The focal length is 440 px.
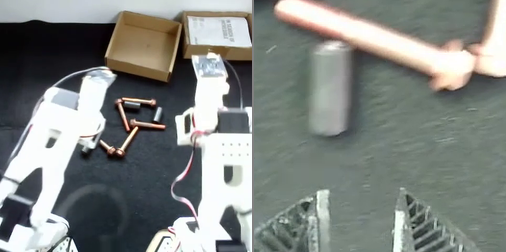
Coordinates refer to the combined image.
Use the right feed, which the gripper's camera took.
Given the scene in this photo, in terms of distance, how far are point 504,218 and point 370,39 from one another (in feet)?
0.324

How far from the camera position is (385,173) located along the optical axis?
0.614 feet

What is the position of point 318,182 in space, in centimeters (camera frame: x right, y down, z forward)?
(-2.7, 2.5, 18.9)

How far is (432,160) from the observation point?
185mm

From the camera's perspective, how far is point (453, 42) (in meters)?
0.166

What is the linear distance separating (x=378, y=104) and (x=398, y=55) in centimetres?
2.3

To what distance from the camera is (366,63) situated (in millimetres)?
171

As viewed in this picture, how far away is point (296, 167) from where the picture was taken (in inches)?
7.34

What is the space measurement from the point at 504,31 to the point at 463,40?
0.056 ft

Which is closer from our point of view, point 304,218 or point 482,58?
point 304,218

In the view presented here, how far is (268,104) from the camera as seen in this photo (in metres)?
0.176

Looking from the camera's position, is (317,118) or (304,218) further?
(317,118)

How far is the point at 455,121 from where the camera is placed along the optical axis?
0.590ft

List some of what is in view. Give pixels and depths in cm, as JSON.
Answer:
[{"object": "loose sleeve", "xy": [330, 87], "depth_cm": 16.8}]

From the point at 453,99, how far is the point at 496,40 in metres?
0.030

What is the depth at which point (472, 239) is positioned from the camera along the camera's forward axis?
0.199 metres

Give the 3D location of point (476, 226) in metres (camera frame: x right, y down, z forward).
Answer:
(0.043, 0.045, 0.196)

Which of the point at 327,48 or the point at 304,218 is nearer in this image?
the point at 304,218
